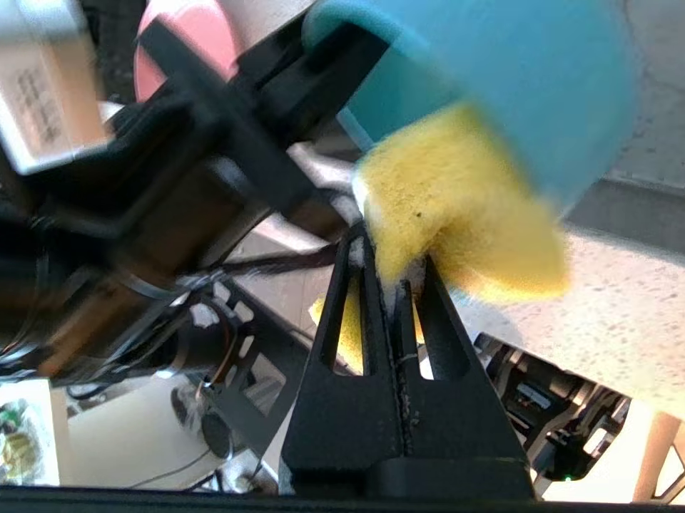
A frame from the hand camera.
- What depth does the camera see the yellow sponge @ (449,199) at? Answer in inches. Digits only.
= 3.9
- camera to the surface at (173,407) distance pls
Answer in inches. Digits only.
= 81.7
- Work out how far the surface at (596,397) is from the camera's viewpoint. Answer in inches. Digits only.
= 39.8
- Where along the depth axis is the surface at (126,469), counting from the camera? Answer in inches. Digits only.
= 69.4
- How far off is the surface at (518,383) from whoever took this picture? Answer in inches. Digits only.
= 42.0
- How far off is the yellow sponge @ (449,199) from the surface at (517,397)? Answer in inches. Digits only.
= 42.7
